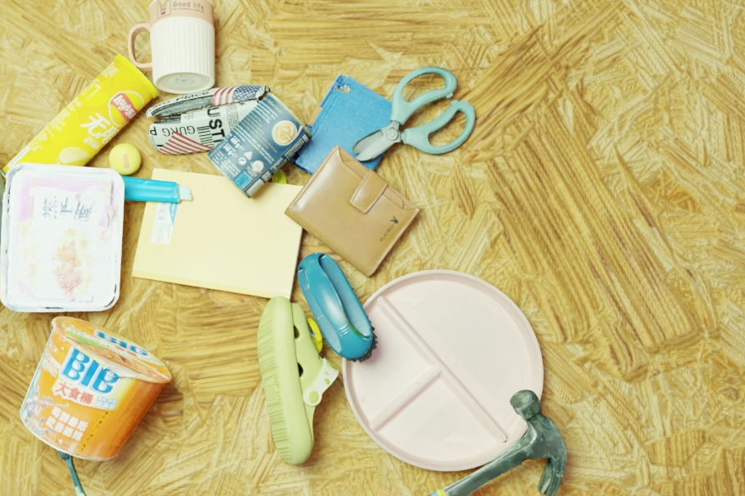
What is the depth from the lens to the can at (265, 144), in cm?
91.1
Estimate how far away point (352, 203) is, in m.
0.900
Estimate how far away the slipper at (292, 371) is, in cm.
87.6
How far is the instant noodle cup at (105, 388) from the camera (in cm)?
85.8
